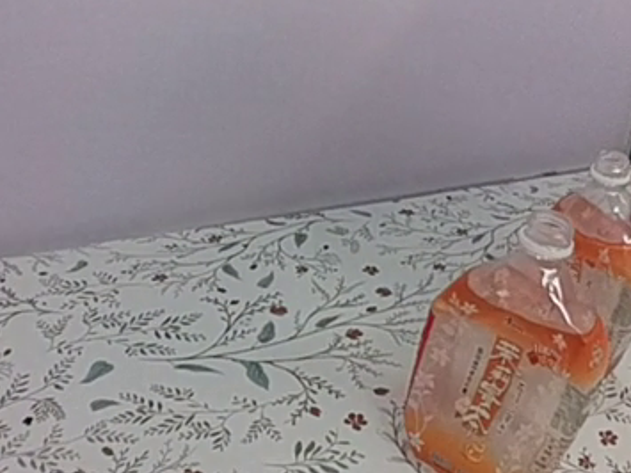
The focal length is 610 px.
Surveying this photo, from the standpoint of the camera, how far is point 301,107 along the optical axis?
689 mm

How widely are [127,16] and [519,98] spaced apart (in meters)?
0.551

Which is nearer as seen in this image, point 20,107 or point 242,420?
point 242,420

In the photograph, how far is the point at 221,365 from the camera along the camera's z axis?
48.3cm

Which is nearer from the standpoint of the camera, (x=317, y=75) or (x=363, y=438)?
(x=363, y=438)

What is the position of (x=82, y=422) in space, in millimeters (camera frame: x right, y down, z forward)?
(-173, 138, 415)

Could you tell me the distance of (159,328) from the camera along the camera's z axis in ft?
1.708

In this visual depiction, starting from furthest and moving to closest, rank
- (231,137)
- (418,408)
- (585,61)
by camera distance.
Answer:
1. (585,61)
2. (231,137)
3. (418,408)

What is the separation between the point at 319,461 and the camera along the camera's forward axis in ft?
1.313

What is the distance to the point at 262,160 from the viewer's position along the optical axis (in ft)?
2.299

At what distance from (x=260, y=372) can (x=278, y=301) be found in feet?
0.336

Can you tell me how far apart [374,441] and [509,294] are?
161 millimetres

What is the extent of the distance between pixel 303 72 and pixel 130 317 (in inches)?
13.05

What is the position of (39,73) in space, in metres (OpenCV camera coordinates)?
(-0.277, -0.160, 0.550)

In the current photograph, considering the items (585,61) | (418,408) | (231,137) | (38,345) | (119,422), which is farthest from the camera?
(585,61)

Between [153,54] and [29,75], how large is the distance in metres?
0.131

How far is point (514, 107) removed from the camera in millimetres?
825

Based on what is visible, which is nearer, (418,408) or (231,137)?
(418,408)

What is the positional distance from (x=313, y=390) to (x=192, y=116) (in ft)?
1.092

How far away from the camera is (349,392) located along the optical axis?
0.464 meters

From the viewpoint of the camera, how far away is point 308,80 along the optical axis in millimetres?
677

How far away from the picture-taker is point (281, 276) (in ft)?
1.970

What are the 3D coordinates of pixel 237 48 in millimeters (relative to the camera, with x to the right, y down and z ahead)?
(-85, -200, 625)
